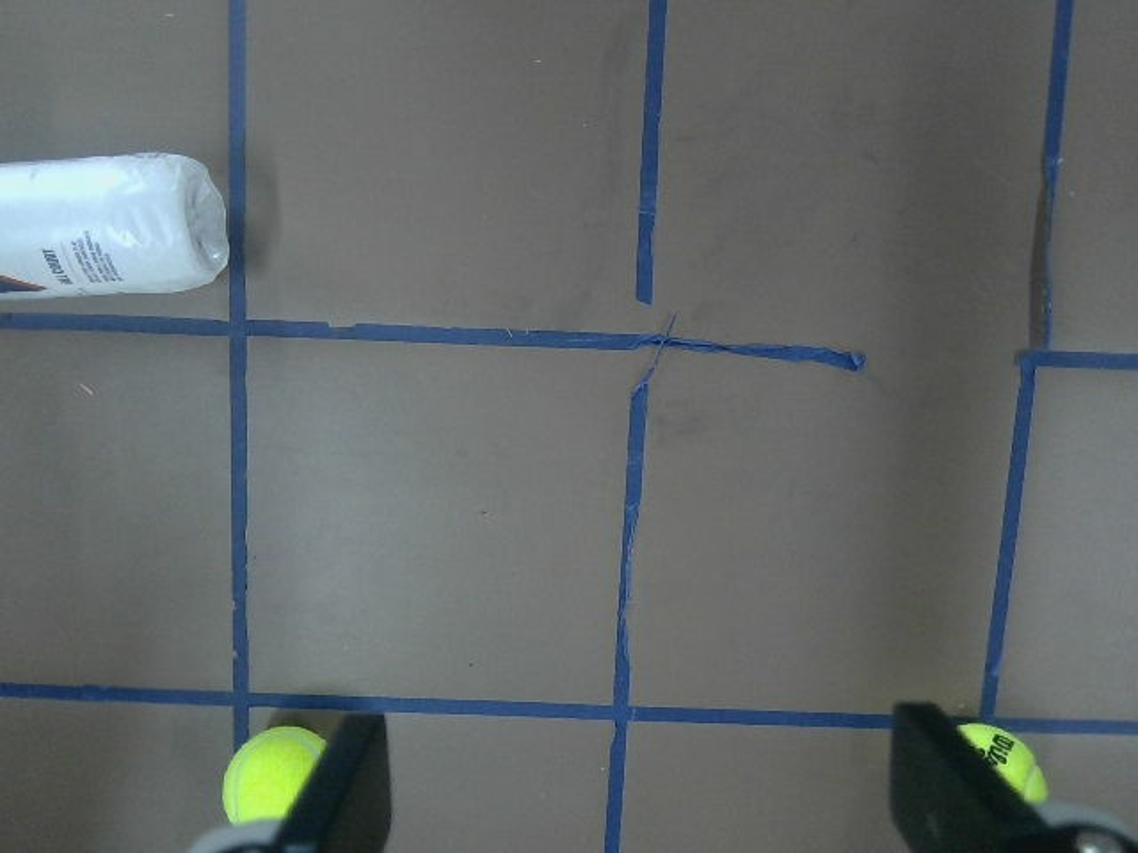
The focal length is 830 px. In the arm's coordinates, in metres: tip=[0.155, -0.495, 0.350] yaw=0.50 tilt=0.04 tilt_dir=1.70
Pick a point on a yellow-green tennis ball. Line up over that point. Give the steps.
Yellow-green tennis ball: pixel (998, 745)
Spot straight below the gripper: (590, 482)
Offset right in the picture ≈ 0.245 m
Offset up in the picture ≈ -0.166 m
Picture right, in the arm's axes = (cos(yaw), sin(yaw)) = (cos(0.50), sin(0.50)) = (0.878, 0.479)
Picture up, in the arm's axes = (-sin(yaw), cos(yaw)) = (-0.479, 0.878)
Move = offset right × picture right + offset up × picture up = 0.245 × (0.878, 0.479) + (-0.166) × (-0.479, 0.878) = (0.295, -0.028) m
Target = tip + move = (0.155, -0.495) + (0.295, -0.028) = (0.450, -0.523) m
Length of the move = √(0.295² + (-0.028)²) = 0.296 m
Lined up to begin with (within 0.02 m)? 0.296 ≥ 0.02, so no
